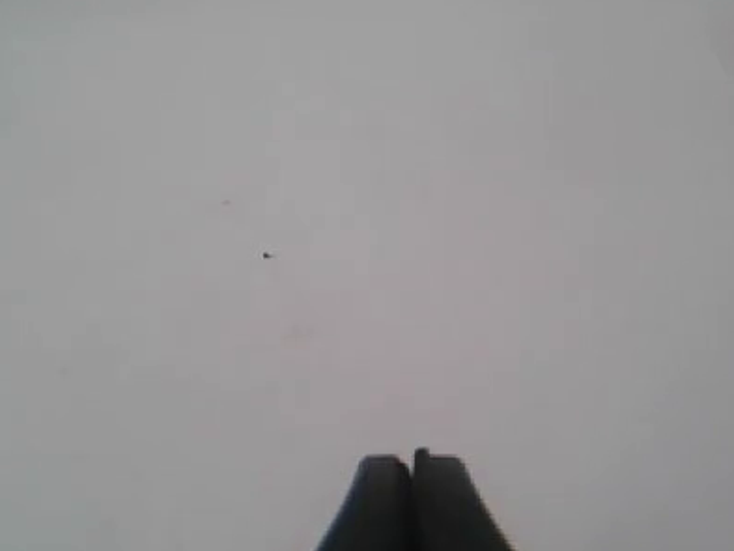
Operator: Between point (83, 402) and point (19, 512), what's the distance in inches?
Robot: approx. 1.5 inches
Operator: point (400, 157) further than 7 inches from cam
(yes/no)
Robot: yes
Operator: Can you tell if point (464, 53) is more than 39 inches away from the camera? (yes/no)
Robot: no
